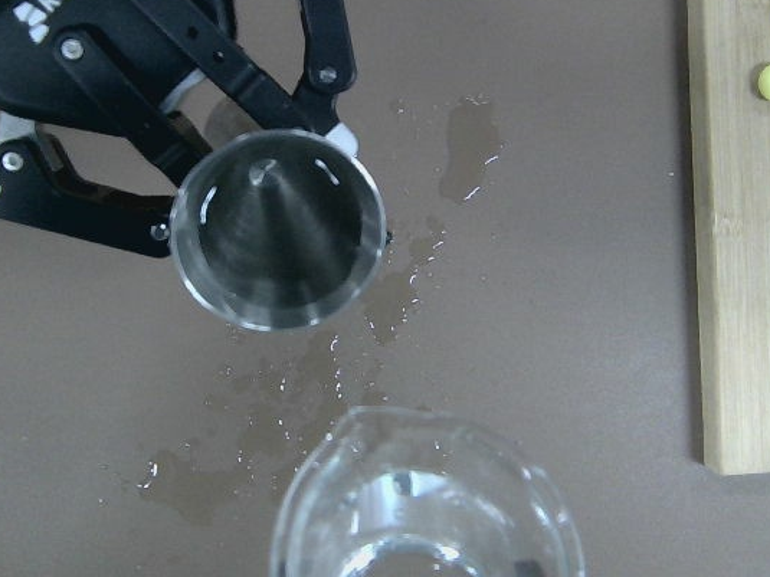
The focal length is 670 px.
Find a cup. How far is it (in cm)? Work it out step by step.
Position in the image: (406, 491)
Endpoints: (288, 492), (557, 492)
Apparent size = 557 - 288 = 269 px
Real size ≈ 15.8 cm
Depth = focal length × real size / apparent size = 670 × 15.8 / 269 = 39.4 cm
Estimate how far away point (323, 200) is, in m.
0.164
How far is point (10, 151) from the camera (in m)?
0.193
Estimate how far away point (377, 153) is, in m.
0.387
